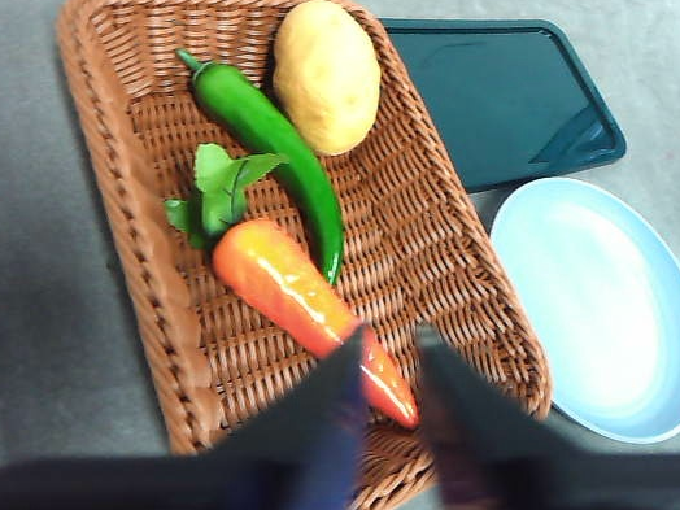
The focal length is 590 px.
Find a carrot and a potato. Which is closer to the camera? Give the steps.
Carrot: at (293, 287), depth ≈ 29.5 cm
Potato: at (327, 72), depth ≈ 33.6 cm
Compare the depths: 29.5 < 33.6
Closer to the camera: carrot
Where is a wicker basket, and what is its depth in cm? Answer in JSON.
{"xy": [112, 144], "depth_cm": 26.9}
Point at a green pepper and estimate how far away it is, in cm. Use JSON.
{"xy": [308, 184], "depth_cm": 33.8}
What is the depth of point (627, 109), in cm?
59.7
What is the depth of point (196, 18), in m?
0.339
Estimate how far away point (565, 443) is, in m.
0.080
